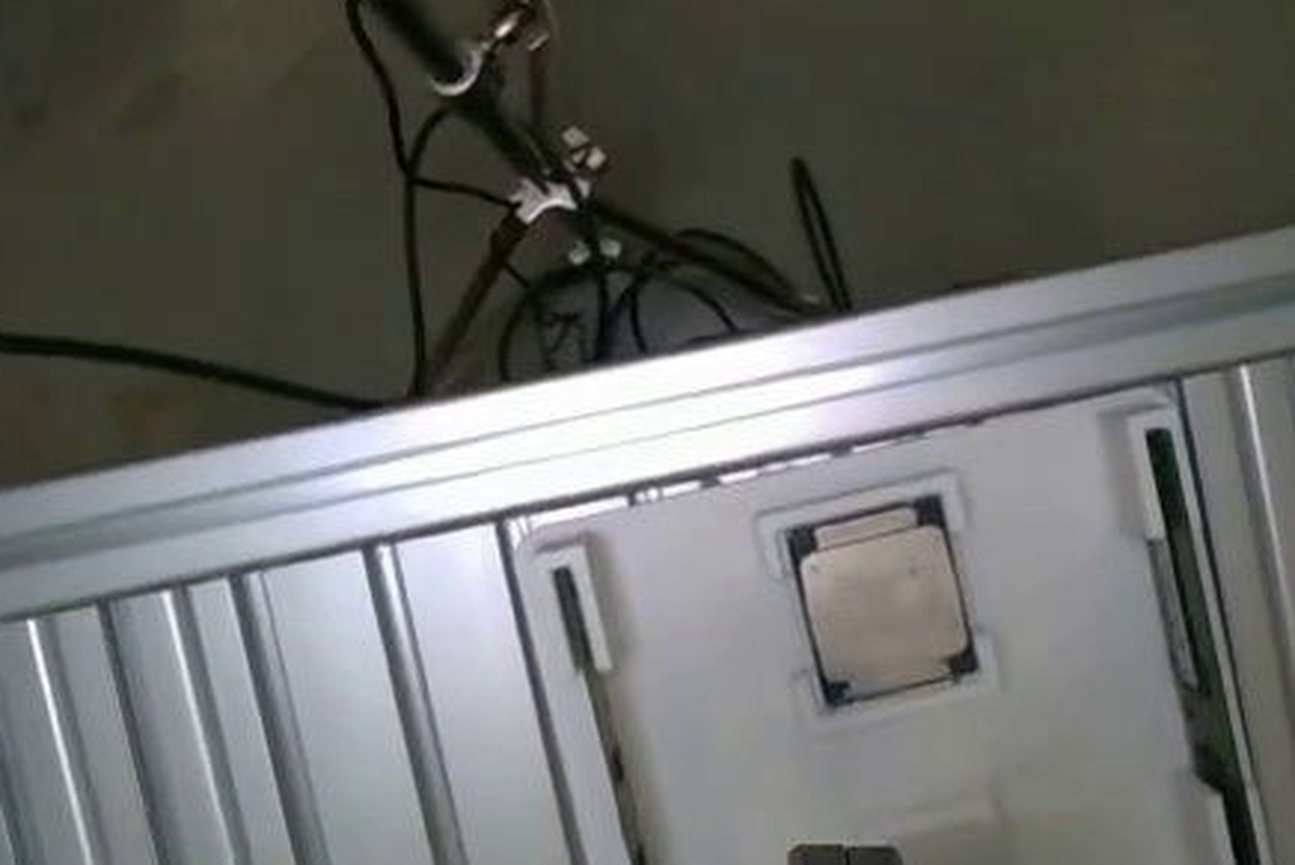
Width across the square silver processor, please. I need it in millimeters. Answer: Roughly 42 millimeters
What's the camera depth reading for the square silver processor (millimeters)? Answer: Roughly 324 millimeters
